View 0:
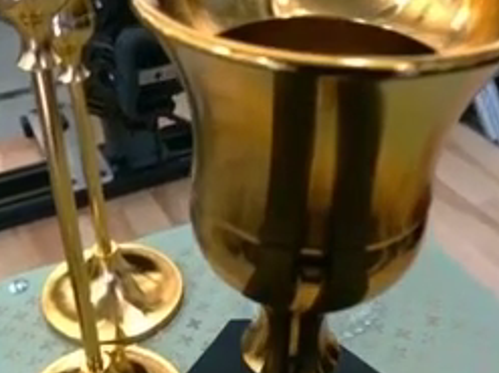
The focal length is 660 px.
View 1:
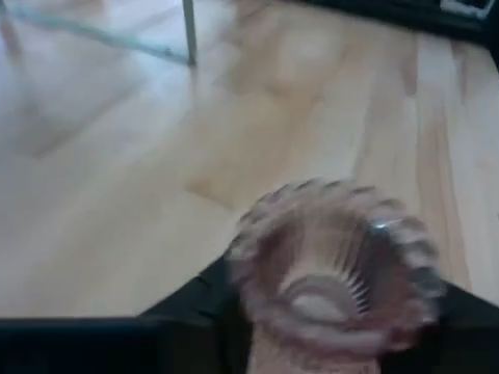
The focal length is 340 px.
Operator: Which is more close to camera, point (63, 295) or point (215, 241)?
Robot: Point (63, 295) is nearer the lens.
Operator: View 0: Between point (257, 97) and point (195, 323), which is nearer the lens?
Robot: point (257, 97)
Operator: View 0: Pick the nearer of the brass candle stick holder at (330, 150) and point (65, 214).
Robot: The brass candle stick holder at (330, 150) is the nearer one.
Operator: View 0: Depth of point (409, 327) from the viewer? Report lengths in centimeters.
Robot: Estimated at 29cm.
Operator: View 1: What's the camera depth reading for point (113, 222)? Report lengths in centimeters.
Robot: 17cm or so.
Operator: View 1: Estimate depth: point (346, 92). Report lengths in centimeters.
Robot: That's 29cm.
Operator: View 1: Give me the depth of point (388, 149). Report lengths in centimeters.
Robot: It's 23cm away.
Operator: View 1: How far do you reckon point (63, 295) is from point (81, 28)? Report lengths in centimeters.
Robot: It's about 29cm.
